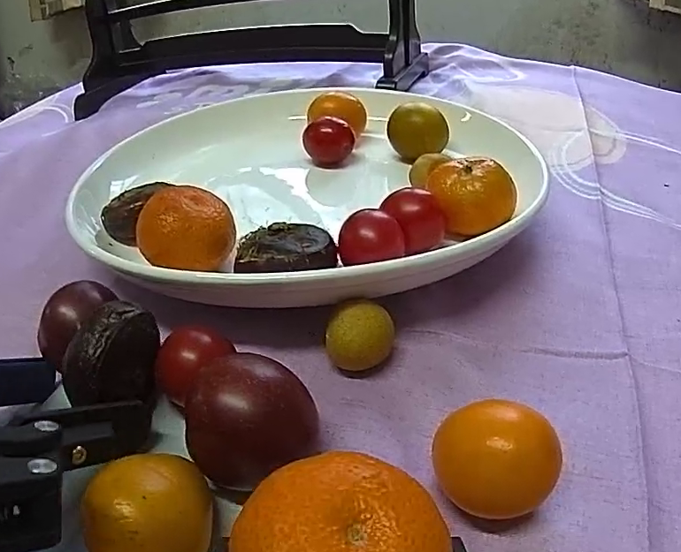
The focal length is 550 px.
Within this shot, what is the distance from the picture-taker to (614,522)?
138 millimetres

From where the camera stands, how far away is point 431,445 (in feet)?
0.556

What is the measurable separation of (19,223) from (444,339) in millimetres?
297

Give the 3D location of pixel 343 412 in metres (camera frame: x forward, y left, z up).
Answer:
(0.183, -0.001, -0.047)

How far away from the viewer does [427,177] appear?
28.0cm

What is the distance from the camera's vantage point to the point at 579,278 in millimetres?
243

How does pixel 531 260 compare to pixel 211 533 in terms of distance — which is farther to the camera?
pixel 531 260

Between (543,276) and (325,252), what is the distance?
0.105m

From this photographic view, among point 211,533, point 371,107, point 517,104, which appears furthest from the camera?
point 517,104

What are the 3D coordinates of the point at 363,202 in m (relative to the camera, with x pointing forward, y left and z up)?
(0.297, -0.013, 0.040)

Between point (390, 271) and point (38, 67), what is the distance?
5.297ft

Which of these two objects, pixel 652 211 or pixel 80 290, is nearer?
pixel 80 290

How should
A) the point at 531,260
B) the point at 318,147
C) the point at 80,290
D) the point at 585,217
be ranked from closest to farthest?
the point at 80,290 < the point at 531,260 < the point at 585,217 < the point at 318,147

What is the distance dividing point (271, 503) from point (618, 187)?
12.11 inches

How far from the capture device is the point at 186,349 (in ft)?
0.578

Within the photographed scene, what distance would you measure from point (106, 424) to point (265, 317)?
0.299 feet

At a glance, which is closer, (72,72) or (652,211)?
(652,211)

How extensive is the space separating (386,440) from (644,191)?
257mm

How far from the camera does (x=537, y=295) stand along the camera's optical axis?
0.766ft

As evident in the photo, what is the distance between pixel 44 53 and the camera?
1.332 metres

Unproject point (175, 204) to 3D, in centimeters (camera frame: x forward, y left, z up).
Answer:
(22.8, 7.0, 3.3)

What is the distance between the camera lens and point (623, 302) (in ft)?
0.744

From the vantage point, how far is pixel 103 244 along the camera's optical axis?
0.251m
